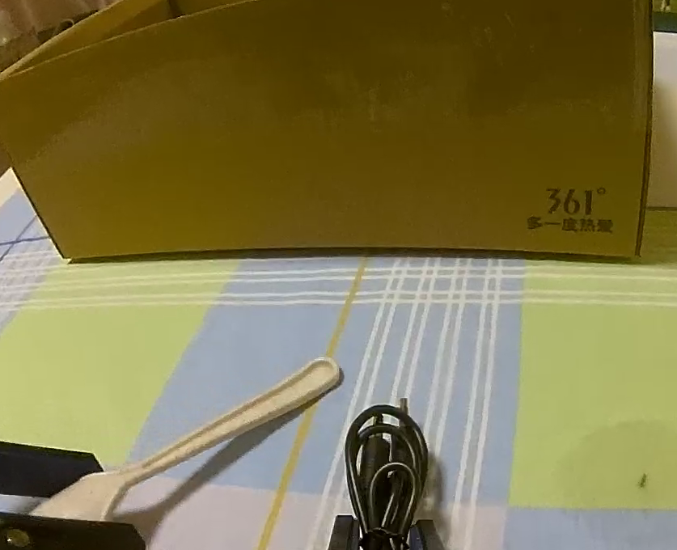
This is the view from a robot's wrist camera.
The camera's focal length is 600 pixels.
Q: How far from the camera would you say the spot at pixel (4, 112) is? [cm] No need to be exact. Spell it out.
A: thirty centimetres
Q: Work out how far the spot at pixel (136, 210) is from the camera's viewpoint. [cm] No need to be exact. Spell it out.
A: thirty-two centimetres
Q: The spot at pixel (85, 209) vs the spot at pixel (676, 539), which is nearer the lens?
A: the spot at pixel (676, 539)
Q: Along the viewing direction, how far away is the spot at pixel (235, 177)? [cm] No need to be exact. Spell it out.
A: twenty-eight centimetres
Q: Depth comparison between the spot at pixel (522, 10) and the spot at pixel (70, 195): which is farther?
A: the spot at pixel (70, 195)
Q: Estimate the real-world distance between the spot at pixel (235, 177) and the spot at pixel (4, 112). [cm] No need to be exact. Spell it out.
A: fifteen centimetres
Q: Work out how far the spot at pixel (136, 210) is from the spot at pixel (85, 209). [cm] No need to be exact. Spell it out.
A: four centimetres
